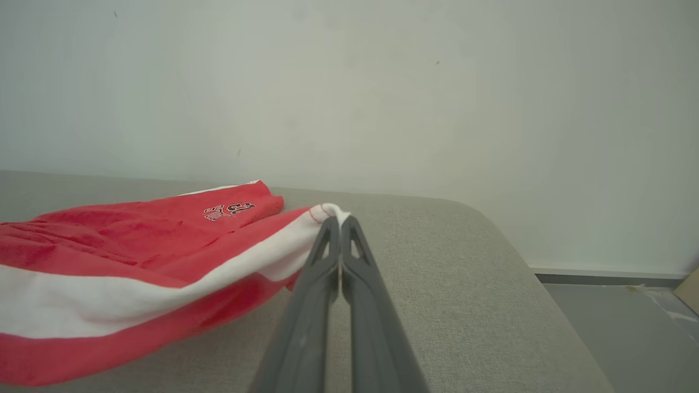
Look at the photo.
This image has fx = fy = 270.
real distance pixel 487,271 to pixel 499,320: 0.077 m.
real distance pixel 485,142 to pixel 403,296: 0.428 m.
real distance pixel 593,100 to pixel 640,372: 0.596 m.
pixel 428,129 distance to camera: 0.545 m.
camera depth of pixel 487,271: 0.339 m.
pixel 403,296 range from camera: 0.284 m.
pixel 593,100 depth value: 0.501 m.
